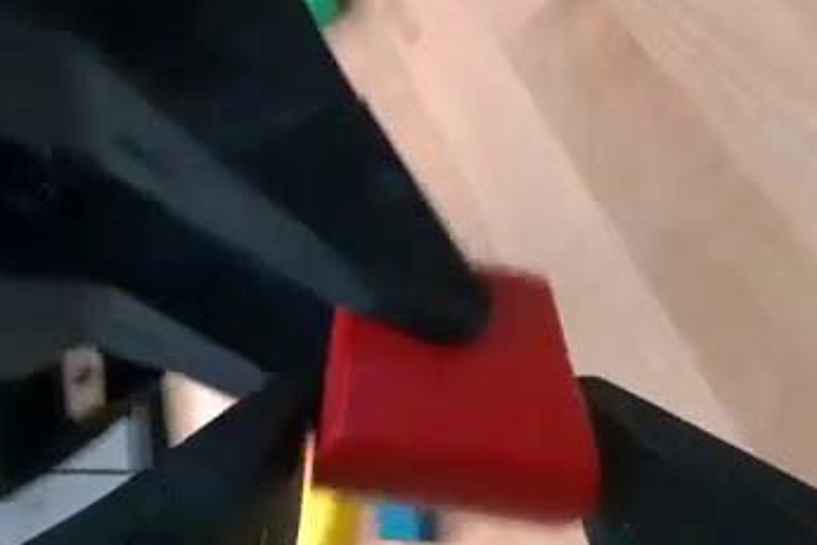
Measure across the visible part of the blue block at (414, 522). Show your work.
True size ~ 2.5 cm
Edge pixels: (377, 522), (436, 522)
Size in pixels = 436 - 377 = 59 px
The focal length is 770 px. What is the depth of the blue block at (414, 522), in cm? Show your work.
Depth = focal length * true size / size in pixels = 770 * 2.5 / 59 = 32.6 cm
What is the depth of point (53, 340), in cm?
13.2
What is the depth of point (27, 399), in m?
0.16
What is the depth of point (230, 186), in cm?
9.7
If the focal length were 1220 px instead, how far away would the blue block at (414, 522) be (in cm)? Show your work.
Depth = focal length * true size / size in pixels = 1220 * 2.5 / 59 = 51.7 cm
